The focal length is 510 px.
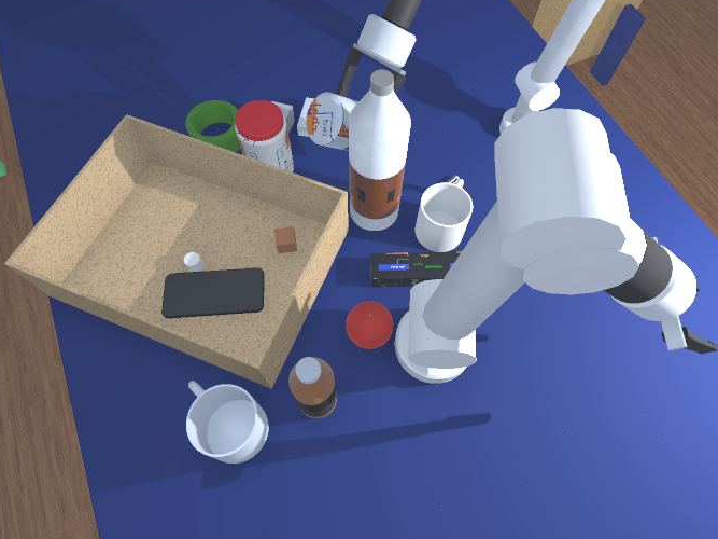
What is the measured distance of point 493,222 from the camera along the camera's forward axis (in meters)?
0.452

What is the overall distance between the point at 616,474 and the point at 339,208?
0.561 metres

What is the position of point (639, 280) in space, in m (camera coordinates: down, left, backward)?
(0.011, -0.269, -0.479)

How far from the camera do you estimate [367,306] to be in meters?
0.767

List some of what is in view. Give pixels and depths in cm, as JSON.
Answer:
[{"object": "bottle", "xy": [313, 387], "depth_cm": 63.2}, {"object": "cap", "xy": [193, 262], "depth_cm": 83.8}, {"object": "mug", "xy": [444, 211], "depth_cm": 91.1}]

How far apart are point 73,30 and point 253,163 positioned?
63.9 centimetres

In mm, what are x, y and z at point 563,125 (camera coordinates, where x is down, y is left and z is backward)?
(-112, -160, -389)

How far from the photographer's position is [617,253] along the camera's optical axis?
39.4 cm

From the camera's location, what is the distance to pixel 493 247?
0.463 m

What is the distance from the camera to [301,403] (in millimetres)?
672

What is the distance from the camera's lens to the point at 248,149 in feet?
2.762

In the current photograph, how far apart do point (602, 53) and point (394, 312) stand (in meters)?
2.052

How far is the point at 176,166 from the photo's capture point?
93.4 centimetres

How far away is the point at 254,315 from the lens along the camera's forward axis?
32.48 inches

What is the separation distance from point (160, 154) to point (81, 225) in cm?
18.3

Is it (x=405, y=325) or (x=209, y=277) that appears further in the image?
(x=209, y=277)

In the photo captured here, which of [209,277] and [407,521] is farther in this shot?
[209,277]

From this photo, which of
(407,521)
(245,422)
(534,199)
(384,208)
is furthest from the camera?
(384,208)
